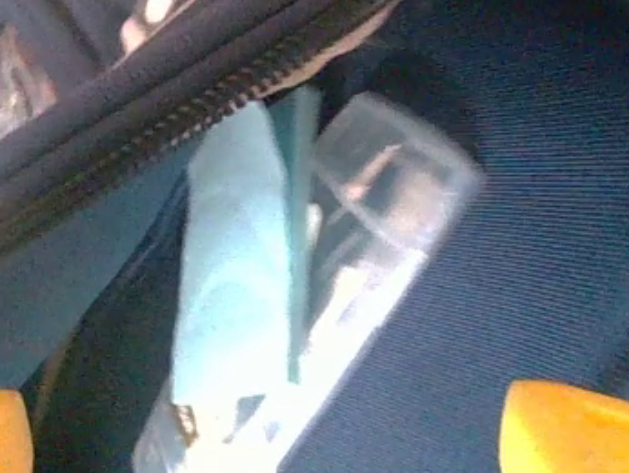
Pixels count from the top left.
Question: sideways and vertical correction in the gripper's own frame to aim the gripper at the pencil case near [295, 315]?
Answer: Move the gripper 10 mm right and 42 mm down.

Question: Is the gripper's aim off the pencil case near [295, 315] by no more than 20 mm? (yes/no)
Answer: no

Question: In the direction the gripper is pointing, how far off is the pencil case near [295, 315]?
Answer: Still 75 mm.

